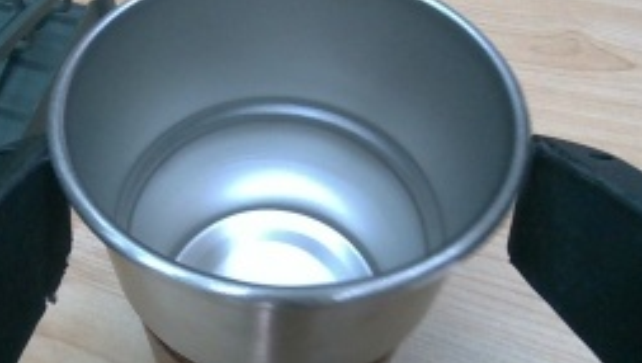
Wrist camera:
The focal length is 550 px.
What depth would a depth sensor at the camera report for the cup at column 288, row 178 (cm)? 14 cm
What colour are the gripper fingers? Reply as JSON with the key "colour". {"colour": "black"}
From the camera, how far is the spot at column 209, row 135 (cm)? 13 cm
Need depth of the spot at column 635, row 41 from the camera. Measure in cm. 25 cm
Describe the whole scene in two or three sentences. A shiny, silver-coloured metal cup with a rounded rim stands open and empty over a light wood-grain surface. Two black gripper fingers flank it on the left and right. Part of a dark greenish object can be seen in the top left corner.
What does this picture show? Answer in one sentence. An empty metal cup is seen from above, with a dark gripper finger on either side of it.
